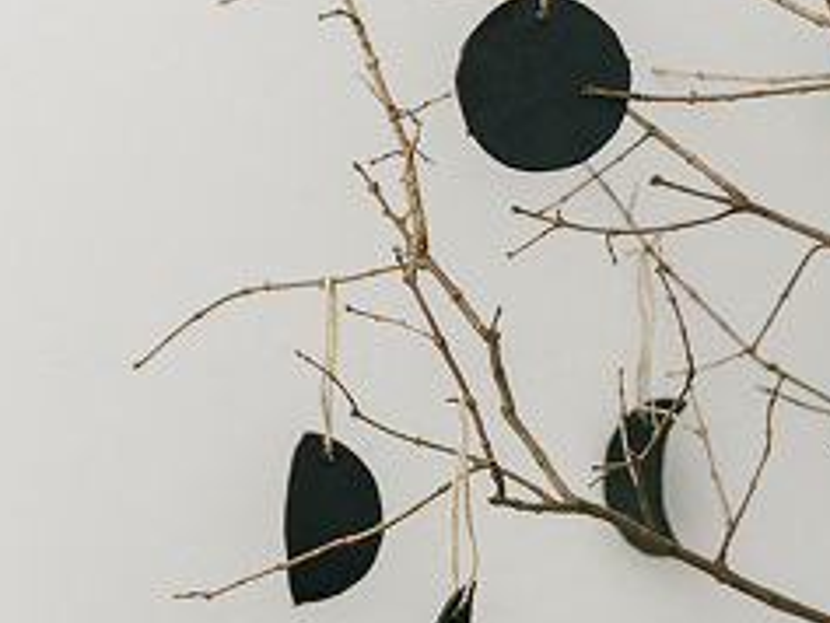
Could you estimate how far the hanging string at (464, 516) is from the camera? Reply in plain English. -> Measured from the camera, the hanging string at (464, 516) is 119.8 centimeters away.
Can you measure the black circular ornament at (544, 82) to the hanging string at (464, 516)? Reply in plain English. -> The segment joining the black circular ornament at (544, 82) and the hanging string at (464, 516) has a length of 20.0 centimeters.
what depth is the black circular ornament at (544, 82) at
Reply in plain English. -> Relative to the camera, the black circular ornament at (544, 82) sits at a depth of 114.2 centimeters.
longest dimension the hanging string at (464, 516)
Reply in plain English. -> The estimated length of the hanging string at (464, 516) is 9.3 centimeters.
